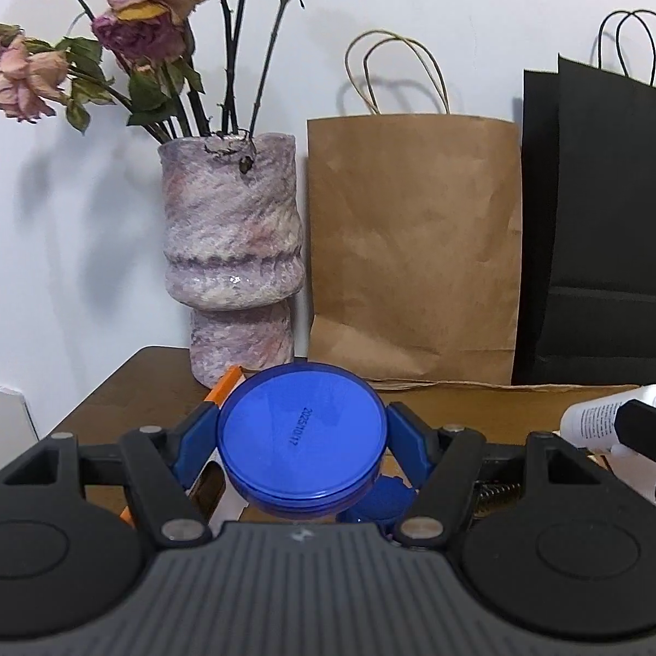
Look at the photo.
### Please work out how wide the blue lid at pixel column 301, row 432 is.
The estimated width of the blue lid at pixel column 301, row 432 is 59 millimeters.

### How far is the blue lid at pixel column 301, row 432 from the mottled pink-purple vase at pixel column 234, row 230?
The blue lid at pixel column 301, row 432 and the mottled pink-purple vase at pixel column 234, row 230 are 218 millimeters apart.

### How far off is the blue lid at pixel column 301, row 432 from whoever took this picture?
The blue lid at pixel column 301, row 432 has a depth from the camera of 140 millimeters.

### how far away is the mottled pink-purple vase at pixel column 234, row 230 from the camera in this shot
The depth of the mottled pink-purple vase at pixel column 234, row 230 is 321 millimeters.

